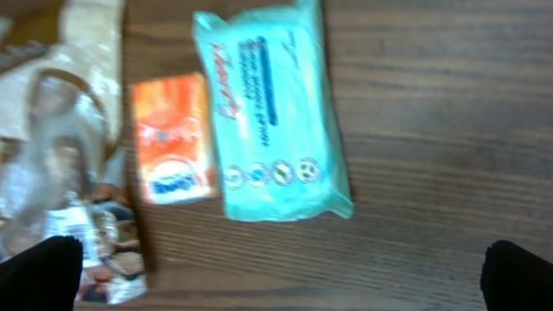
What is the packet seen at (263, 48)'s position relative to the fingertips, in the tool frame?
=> Approximately 1.2 cm to the left, 0.2 cm up and 15.6 cm forward.
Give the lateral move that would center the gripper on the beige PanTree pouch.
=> It's 16.7 cm to the left.
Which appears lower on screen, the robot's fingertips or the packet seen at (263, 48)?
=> In the picture, the robot's fingertips appear lower than the packet seen at (263, 48).
